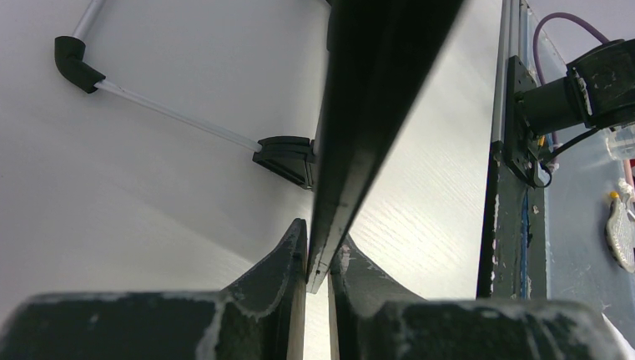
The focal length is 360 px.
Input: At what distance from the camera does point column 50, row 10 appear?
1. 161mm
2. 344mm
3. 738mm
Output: 1. 161mm
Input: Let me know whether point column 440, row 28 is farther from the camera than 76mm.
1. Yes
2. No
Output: 2. No
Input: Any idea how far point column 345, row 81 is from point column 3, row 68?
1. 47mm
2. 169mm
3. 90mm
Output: 2. 169mm
